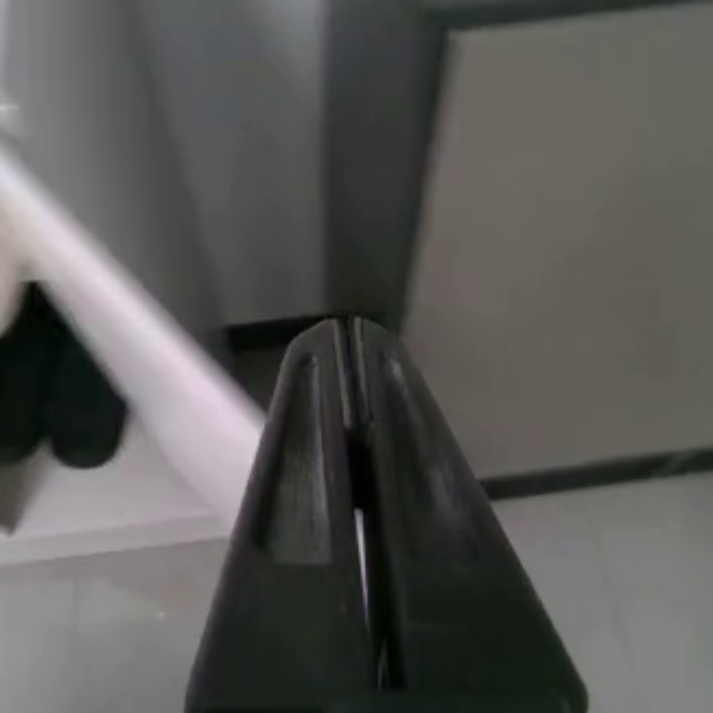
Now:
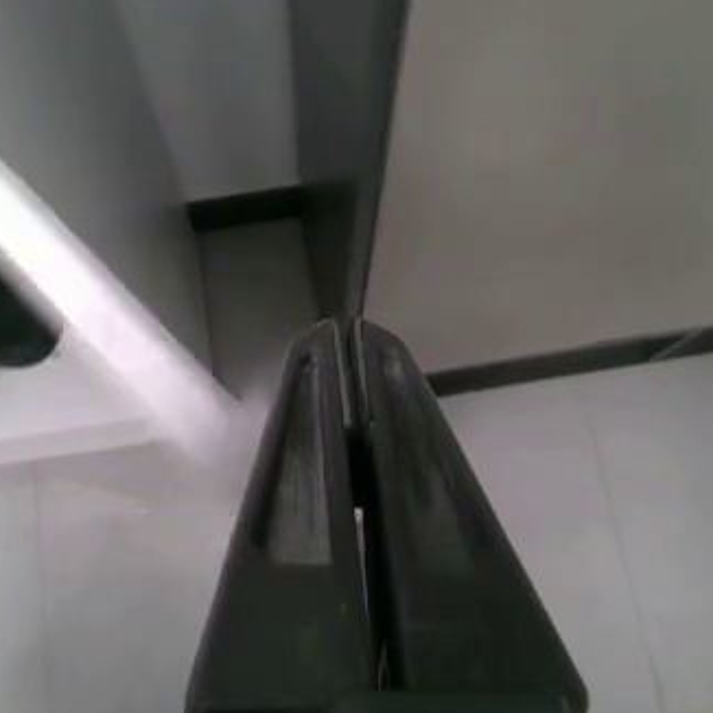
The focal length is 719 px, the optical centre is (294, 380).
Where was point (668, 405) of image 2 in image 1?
[667, 521]
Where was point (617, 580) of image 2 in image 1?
[626, 691]
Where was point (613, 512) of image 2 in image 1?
[619, 623]
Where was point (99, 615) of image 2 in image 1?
[127, 709]
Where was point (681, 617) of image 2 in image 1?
out of view
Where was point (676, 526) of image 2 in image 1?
[681, 638]
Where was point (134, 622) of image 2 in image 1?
out of view
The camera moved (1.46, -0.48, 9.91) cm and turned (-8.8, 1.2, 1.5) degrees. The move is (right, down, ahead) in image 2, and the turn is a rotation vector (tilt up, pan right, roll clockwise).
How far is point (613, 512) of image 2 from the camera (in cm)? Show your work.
In image 1: (619, 623)
Lens distortion: small
Corrected for the turn = (619, 623) rotated by (8.8, -1.2, -1.5) degrees = (594, 496)
Disparity in x = 594 - 613 = -19 px
Pixels from centre = 594 - 294 = 300 px
Depth = (focal length · move right - pixels from centre · move ahead) / disparity = (719 · 1.46 - 300 · 9.91) / (-19) = (1049.74 - 2973) / (-19) = -1923.26 / (-19) = 101.2 cm
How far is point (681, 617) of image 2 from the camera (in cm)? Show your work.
In image 1: out of view, so can't triangulate
Depth by eye ≈ 99.4 cm
